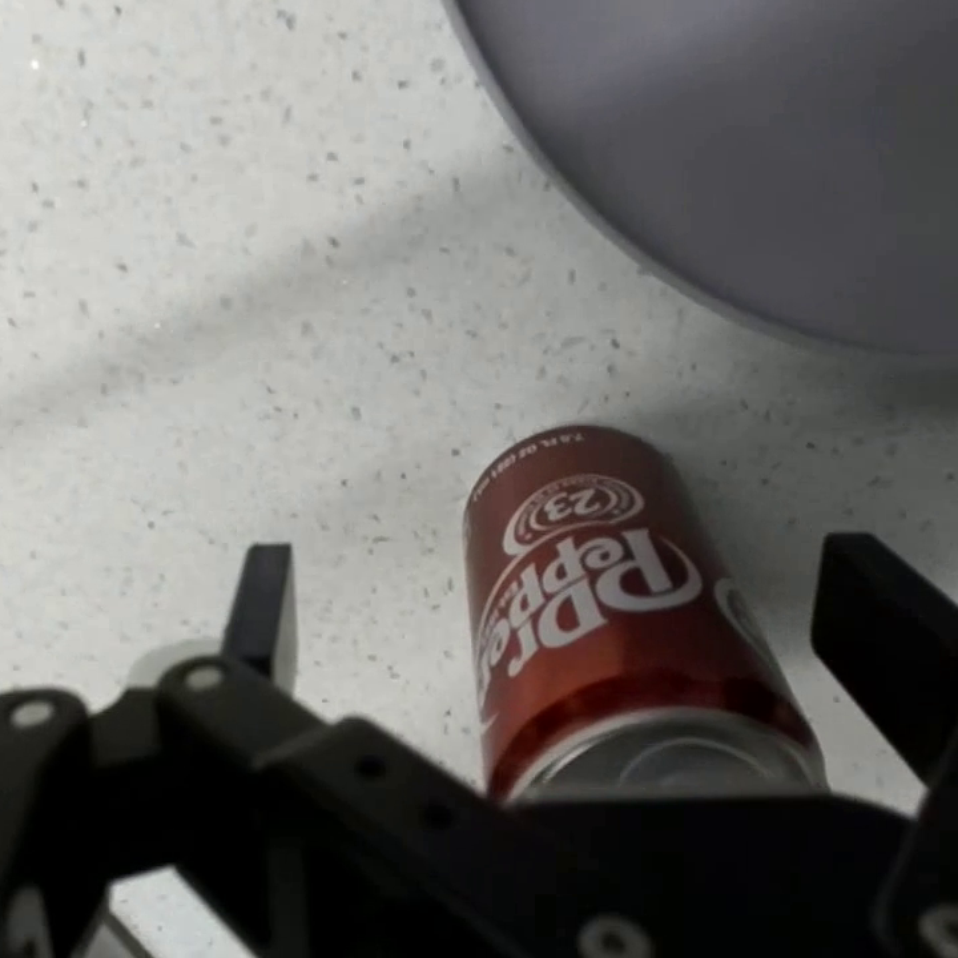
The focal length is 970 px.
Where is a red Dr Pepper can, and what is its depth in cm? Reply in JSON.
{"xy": [634, 693], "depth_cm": 15.4}
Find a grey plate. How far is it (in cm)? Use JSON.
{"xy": [912, 174], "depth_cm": 20.5}
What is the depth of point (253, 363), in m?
0.235
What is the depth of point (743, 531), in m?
0.252
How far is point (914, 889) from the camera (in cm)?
7.3
